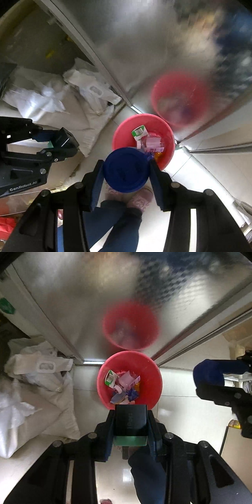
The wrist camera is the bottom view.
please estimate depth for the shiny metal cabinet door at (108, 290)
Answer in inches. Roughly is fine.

Roughly 5in.

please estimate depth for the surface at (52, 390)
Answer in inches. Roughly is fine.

Roughly 15in.

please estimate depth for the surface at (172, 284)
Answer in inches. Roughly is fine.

Roughly 5in.

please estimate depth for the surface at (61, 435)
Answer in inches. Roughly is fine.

Roughly 16in.

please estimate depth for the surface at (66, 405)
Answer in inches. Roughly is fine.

Roughly 17in.

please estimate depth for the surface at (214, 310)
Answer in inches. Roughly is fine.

Roughly 6in.

